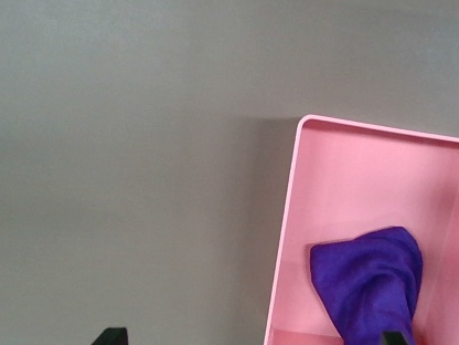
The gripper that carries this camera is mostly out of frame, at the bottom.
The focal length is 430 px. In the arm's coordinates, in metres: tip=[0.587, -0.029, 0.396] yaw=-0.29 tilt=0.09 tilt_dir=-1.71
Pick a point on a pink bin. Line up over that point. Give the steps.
Pink bin: pixel (373, 155)
Spot straight below the gripper: (271, 168)
Offset right in the image: about 0.131 m
Offset up in the image: about 0.016 m
Image right, in the arm's axes = (cos(yaw), sin(yaw)) = (cos(-0.29), sin(-0.29)) = (0.958, -0.286)
Image up, in the arm's axes = (-sin(yaw), cos(yaw)) = (0.286, 0.958)
Move = offset right * image right + offset up * image up = 0.131 * (0.958, -0.286) + 0.016 * (0.286, 0.958) = (0.130, -0.022) m
Target = tip + move = (0.587, -0.029) + (0.130, -0.022) = (0.717, -0.051) m
Length of the move = sqrt(0.130^2 + (-0.022)^2) = 0.132 m
Already lined up (within 0.02 m)? 0.132 >= 0.02, so no
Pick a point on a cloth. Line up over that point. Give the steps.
Cloth: pixel (367, 288)
Spot straight below the gripper: (271, 168)
Offset right in the image: about 0.125 m
Offset up in the image: about -0.159 m
Image right, in the arm's axes = (cos(yaw), sin(yaw)) = (cos(-0.29), sin(-0.29)) = (0.958, -0.286)
Image up, in the arm's axes = (-sin(yaw), cos(yaw)) = (0.286, 0.958)
Move = offset right * image right + offset up * image up = 0.125 * (0.958, -0.286) + (-0.159) * (0.286, 0.958) = (0.074, -0.188) m
Target = tip + move = (0.587, -0.029) + (0.074, -0.188) = (0.661, -0.217) m
Length of the move = sqrt(0.074^2 + (-0.188)^2) = 0.202 m
Already lined up (within 0.02 m)? 0.202 >= 0.02, so no
